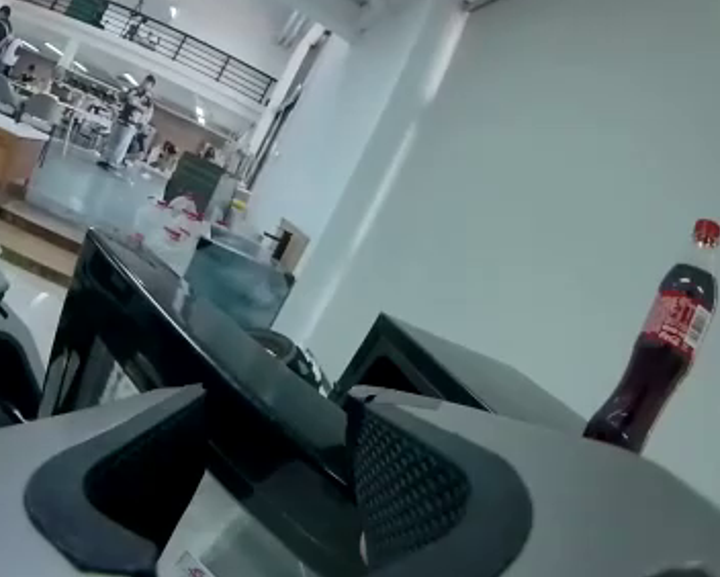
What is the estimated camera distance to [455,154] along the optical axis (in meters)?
1.168

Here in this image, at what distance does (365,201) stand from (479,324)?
0.818 m

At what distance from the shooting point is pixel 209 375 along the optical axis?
106mm

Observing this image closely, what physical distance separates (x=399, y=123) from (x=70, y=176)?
2.990 m

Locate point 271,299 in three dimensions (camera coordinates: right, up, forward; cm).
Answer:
(-41.9, -6.1, 144.1)

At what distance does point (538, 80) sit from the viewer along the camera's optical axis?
0.905m

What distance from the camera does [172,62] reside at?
11.999ft

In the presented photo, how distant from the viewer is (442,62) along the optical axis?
1369 mm

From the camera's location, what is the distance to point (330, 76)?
7.710 ft

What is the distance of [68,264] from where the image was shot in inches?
49.93

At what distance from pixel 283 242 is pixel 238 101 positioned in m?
4.987

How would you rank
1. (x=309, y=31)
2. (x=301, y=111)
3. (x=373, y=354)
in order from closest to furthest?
(x=373, y=354), (x=301, y=111), (x=309, y=31)

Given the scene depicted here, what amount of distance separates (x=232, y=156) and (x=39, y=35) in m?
4.380

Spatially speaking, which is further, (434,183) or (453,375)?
(434,183)

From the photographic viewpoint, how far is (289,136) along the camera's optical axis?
2795 mm

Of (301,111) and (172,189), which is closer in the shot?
(172,189)

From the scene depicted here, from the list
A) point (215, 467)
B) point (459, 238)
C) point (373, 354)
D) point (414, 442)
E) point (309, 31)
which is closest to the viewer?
point (414, 442)

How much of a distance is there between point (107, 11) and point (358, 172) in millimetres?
5969

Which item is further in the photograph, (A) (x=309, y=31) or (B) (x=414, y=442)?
(A) (x=309, y=31)

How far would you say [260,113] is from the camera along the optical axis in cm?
527.5

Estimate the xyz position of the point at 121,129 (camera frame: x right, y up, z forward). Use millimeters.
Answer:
(-3083, 2079, 2918)

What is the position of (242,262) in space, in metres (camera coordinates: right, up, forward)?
(-0.524, 0.108, 1.316)

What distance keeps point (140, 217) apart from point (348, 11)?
2332mm
